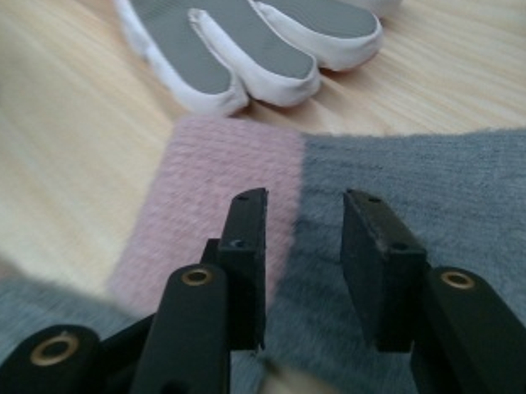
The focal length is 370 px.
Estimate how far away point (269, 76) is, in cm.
14.7
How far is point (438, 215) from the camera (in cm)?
12.8
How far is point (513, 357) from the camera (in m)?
0.050
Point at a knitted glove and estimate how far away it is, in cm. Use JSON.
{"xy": [471, 188], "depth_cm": 13.5}
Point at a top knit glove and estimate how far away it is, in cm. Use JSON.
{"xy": [232, 43], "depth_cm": 15.5}
